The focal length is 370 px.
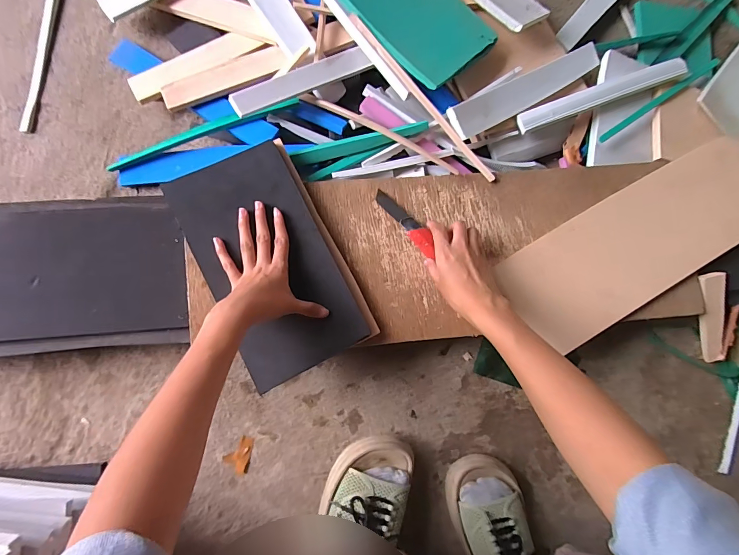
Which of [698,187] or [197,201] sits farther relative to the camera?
[698,187]

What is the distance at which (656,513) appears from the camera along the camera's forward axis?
244 millimetres

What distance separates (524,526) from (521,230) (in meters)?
0.40

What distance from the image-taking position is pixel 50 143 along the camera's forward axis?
541 mm

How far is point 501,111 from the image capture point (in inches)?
21.09

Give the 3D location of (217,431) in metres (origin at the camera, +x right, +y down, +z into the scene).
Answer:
(-0.209, 0.213, 0.513)

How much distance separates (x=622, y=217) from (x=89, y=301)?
71.6 cm

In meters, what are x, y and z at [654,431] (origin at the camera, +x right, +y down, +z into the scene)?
(0.441, 0.237, 0.573)

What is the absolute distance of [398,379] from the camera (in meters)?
0.55

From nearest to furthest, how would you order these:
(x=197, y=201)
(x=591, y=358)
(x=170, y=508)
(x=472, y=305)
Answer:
(x=170, y=508) < (x=472, y=305) < (x=197, y=201) < (x=591, y=358)

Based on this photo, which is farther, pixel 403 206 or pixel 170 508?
pixel 403 206

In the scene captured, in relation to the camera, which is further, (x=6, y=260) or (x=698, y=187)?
(x=698, y=187)

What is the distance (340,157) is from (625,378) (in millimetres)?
539

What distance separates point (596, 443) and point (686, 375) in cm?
41.7

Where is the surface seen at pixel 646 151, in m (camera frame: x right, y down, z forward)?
(0.422, -0.191, 0.566)

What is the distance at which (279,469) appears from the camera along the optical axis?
0.52m

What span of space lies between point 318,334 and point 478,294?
19.5cm

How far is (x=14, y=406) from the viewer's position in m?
0.50

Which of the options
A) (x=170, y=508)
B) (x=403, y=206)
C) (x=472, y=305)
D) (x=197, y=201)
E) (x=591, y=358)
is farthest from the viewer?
(x=591, y=358)

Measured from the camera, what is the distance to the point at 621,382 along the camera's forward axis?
56.5 cm

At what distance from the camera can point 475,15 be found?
0.55 meters

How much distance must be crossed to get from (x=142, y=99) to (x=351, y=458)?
58.2 centimetres

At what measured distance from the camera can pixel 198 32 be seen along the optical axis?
0.57 m
